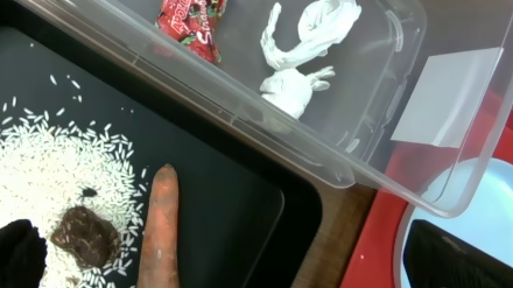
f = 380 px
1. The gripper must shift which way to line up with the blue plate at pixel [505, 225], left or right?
right
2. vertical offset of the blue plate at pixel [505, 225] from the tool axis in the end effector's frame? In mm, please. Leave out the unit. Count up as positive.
-191
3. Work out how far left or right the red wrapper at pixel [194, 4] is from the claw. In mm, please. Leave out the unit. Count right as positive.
-21
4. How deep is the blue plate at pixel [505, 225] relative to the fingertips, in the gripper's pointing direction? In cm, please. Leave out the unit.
20.5
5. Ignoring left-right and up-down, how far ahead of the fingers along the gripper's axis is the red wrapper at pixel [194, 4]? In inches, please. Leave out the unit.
8.1
